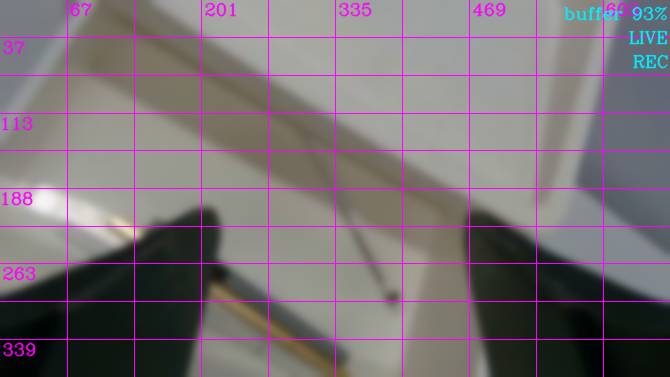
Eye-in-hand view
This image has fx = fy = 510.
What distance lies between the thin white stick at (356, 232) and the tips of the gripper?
Something like 16.2 cm.
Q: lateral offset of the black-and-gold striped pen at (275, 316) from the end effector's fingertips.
4.0 cm left or so.
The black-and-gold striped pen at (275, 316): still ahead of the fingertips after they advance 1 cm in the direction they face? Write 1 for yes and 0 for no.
1
